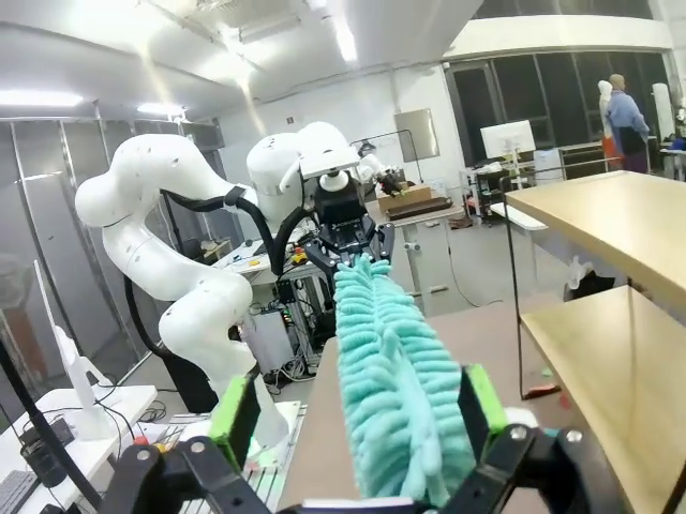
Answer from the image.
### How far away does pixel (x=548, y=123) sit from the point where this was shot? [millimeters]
Close to 5957 millimeters.

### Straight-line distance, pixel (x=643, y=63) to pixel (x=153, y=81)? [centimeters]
801.1 centimeters

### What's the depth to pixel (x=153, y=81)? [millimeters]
Roughly 3180 millimeters from the viewpoint.

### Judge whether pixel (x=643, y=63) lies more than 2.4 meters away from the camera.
yes

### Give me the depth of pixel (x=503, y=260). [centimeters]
365.6 centimeters.

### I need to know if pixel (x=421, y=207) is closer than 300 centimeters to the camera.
yes

